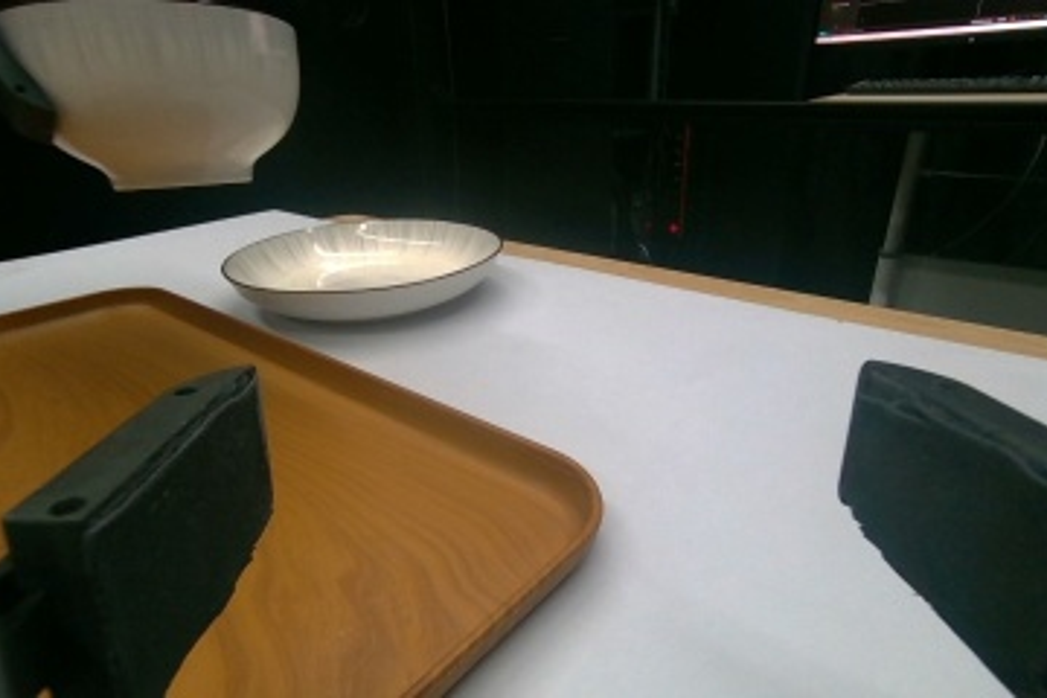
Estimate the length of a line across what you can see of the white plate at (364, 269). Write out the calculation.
True size ≈ 16.7 cm
Opposite edges: (222, 270), (490, 270)
Size in the image = 490 - 222 = 268 px
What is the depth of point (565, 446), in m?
0.247
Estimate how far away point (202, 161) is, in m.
0.265
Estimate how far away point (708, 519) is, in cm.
20.5
